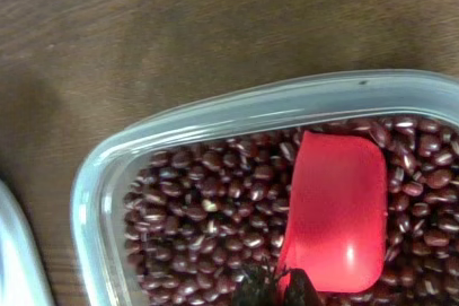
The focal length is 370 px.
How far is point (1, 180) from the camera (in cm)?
27.2
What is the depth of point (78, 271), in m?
0.260
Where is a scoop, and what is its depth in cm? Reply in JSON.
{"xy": [335, 236], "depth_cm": 10.8}
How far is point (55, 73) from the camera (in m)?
0.235
